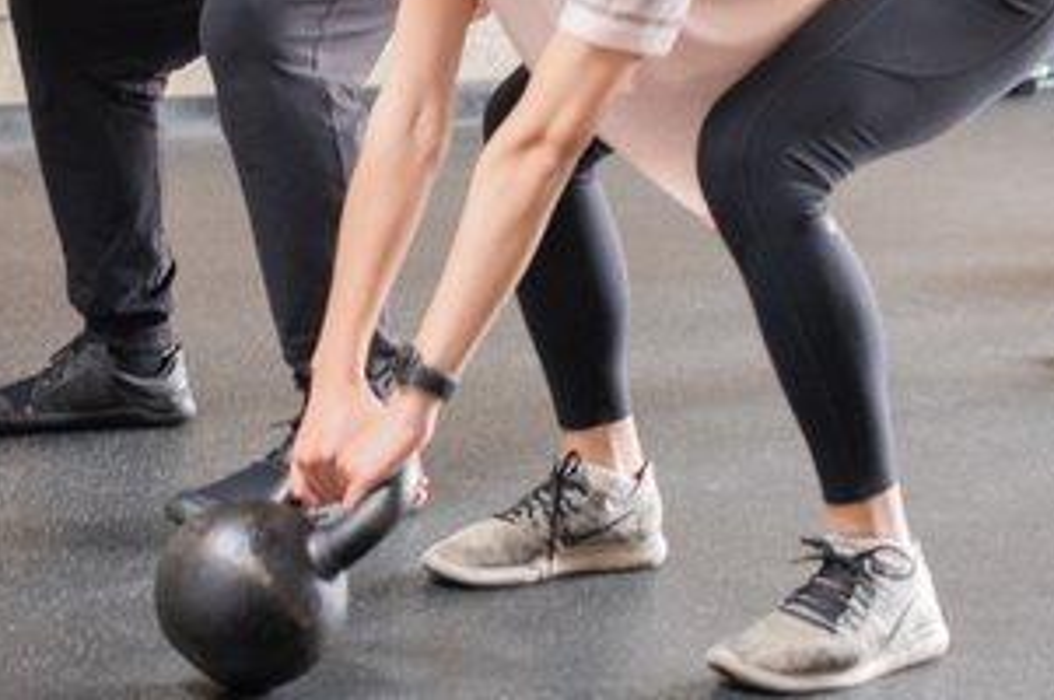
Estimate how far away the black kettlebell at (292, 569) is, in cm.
195.5
